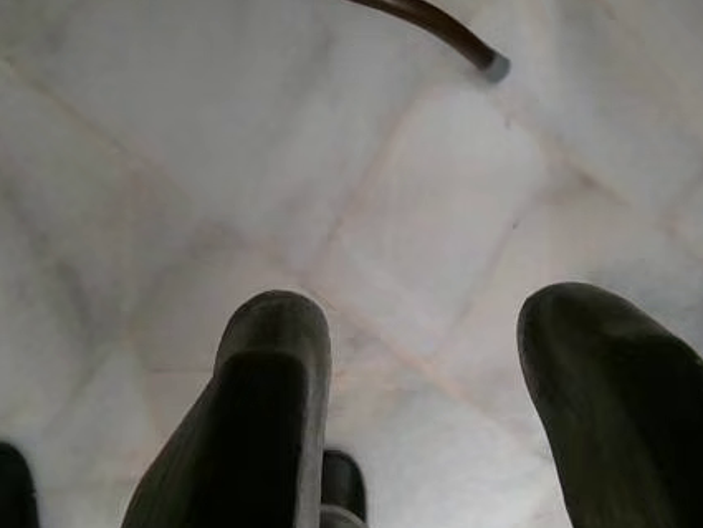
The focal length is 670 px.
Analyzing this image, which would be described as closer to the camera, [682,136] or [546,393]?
[546,393]

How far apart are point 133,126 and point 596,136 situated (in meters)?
0.46

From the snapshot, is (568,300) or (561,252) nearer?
(568,300)

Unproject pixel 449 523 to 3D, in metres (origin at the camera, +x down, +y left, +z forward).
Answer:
(0.242, -0.090, 0.618)

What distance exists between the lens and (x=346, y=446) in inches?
24.53

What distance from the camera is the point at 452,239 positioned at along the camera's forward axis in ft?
2.13

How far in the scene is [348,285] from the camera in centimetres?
64.2

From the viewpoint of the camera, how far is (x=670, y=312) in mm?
651

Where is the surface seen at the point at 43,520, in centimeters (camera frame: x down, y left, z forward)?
(24.1, 28.9, 61.0)

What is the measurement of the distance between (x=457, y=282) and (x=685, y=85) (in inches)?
11.99

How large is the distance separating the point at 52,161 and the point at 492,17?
45.8 centimetres

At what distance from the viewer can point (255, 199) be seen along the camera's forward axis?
0.65 metres

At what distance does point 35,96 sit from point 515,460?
58.4cm

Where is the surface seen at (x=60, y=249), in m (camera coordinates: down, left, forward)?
(-0.014, 0.282, 0.637)

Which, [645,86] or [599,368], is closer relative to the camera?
[599,368]

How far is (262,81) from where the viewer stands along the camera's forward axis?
0.66 metres

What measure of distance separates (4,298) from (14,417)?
0.11 meters

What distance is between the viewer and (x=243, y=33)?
0.67 m

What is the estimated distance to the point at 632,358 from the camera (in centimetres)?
7.5

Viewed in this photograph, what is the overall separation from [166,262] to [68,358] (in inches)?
5.10

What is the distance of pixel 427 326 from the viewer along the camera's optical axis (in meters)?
0.64
